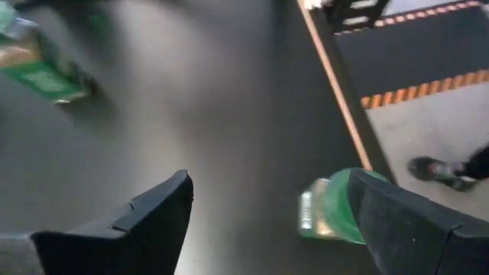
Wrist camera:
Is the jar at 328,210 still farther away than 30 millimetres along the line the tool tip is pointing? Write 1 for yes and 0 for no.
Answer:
0
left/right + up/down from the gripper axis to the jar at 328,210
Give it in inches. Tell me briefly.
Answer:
Go 1.4 inches to the right and 1.0 inches down.
